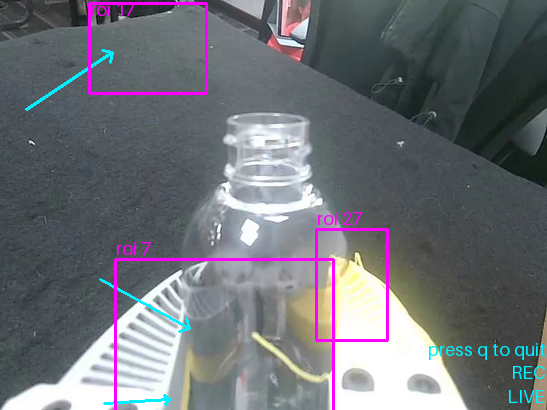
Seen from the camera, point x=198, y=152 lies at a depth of 12.6in.
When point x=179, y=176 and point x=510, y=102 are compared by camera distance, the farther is point x=510, y=102.
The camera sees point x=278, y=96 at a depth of 16.1in.
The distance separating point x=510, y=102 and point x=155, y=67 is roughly 21.8in.
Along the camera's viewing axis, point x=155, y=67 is 15.7in out.
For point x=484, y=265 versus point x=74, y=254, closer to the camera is point x=74, y=254.
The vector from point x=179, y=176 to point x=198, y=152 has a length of 1.3in.
